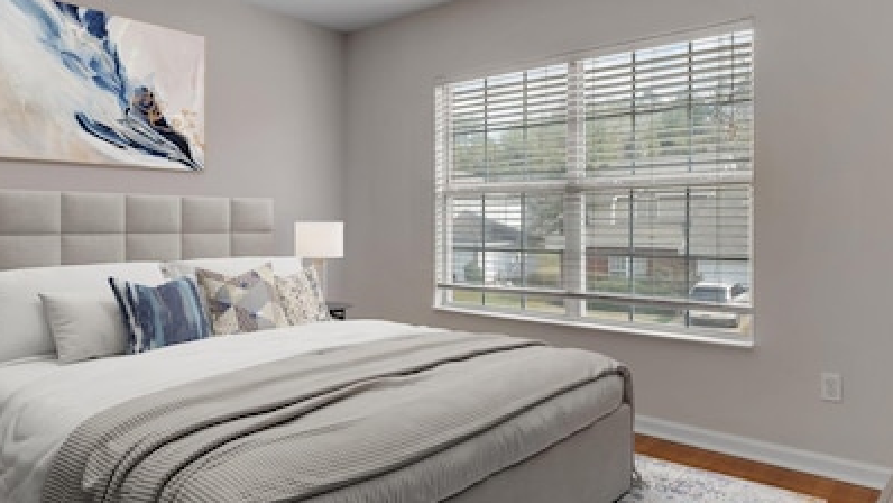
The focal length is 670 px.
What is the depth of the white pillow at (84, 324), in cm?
267.4
